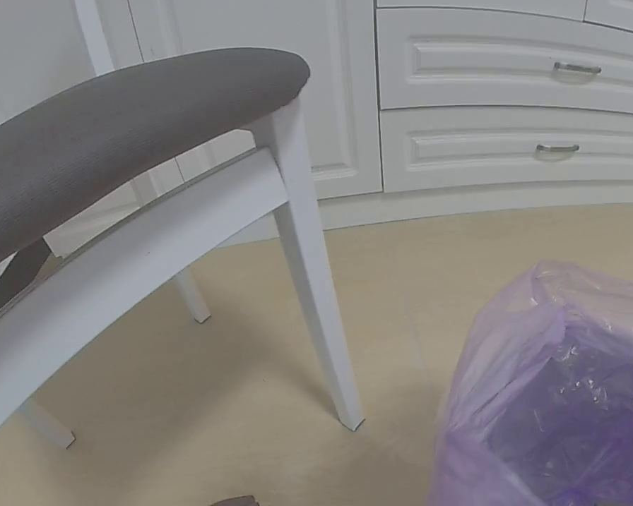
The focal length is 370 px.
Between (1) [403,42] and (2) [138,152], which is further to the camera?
(1) [403,42]

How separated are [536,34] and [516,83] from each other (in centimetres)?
10.4

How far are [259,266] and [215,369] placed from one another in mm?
263

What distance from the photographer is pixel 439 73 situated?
0.630m

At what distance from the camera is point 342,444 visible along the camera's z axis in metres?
0.448

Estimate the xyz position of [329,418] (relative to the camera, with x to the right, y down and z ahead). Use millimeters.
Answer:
(11, 231, 485)

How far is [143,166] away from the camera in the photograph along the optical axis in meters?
0.161

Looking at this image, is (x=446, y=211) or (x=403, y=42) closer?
(x=403, y=42)

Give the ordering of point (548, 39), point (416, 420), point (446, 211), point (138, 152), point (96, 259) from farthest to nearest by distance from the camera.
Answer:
point (446, 211) → point (548, 39) → point (416, 420) → point (96, 259) → point (138, 152)

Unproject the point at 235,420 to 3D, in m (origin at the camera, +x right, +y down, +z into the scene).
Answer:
(-0.129, 0.241, 0.514)

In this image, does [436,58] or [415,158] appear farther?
[415,158]

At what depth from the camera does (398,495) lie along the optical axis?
375mm

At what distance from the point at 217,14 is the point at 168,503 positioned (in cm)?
74.0

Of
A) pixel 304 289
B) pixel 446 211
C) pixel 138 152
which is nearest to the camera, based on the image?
pixel 138 152

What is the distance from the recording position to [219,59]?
223 millimetres

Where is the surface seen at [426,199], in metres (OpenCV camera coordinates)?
(0.244, -0.128, 0.818)

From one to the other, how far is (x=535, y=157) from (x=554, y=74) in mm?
191

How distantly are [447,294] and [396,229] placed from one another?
0.770 feet

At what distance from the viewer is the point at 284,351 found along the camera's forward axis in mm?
601

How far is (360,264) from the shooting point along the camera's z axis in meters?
0.749

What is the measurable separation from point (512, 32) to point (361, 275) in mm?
544

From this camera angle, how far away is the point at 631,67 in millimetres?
562

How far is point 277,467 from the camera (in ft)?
1.449
